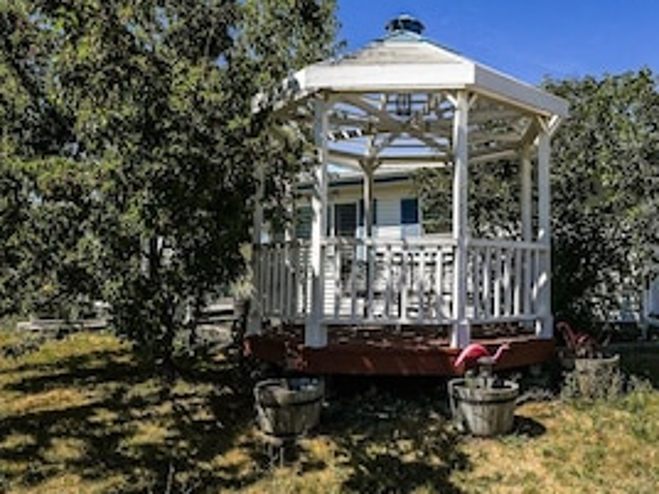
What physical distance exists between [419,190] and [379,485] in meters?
8.90

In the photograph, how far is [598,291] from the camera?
35.2 ft

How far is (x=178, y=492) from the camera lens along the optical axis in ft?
19.5

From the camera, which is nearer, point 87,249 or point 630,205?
point 87,249

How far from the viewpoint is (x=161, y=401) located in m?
8.65

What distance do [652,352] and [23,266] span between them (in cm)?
965

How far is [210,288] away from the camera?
296 inches

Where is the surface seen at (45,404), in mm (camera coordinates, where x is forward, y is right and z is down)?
(8930, -3464, 1918)

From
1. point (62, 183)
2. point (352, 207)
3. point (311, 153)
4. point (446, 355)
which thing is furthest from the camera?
point (352, 207)

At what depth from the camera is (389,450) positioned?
21.5 ft

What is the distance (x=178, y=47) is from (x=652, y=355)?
8851 mm

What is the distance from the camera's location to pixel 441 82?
23.8 feet

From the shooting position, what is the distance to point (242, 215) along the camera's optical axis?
24.5 feet

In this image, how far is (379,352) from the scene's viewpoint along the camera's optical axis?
762 cm

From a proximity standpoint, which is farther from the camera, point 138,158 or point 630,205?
point 630,205

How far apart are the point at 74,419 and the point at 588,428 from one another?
5826 millimetres

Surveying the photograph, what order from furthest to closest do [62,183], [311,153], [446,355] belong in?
[311,153] > [446,355] > [62,183]

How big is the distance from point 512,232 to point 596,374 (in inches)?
176

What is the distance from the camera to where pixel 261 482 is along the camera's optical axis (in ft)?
19.9

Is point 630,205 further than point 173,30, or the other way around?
point 630,205

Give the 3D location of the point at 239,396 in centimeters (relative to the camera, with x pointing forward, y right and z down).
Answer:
(867, -106, 186)

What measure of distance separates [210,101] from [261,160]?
3.81ft

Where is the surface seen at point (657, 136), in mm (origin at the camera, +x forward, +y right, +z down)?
(10334, 5649, -1894)
